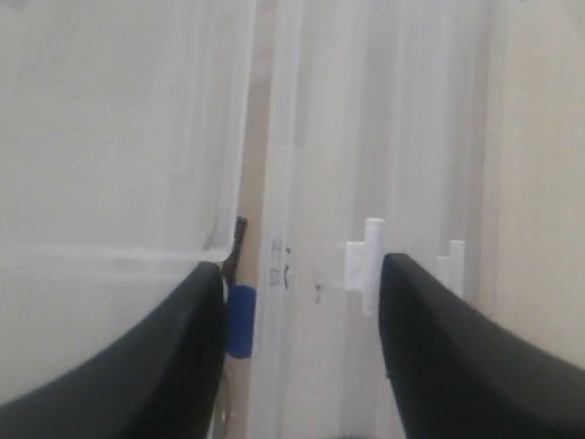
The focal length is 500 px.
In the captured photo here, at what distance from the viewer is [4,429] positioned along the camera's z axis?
0.06 metres

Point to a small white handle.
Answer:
[369,264]

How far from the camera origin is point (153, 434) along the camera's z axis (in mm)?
64

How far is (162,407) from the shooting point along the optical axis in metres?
0.07

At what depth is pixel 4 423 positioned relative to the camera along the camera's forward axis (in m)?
0.06

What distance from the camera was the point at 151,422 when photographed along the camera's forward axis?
0.06 metres

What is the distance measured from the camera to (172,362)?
0.253 ft

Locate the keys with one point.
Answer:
(239,321)

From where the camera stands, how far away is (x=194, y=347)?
9.2cm

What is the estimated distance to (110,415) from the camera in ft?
0.19
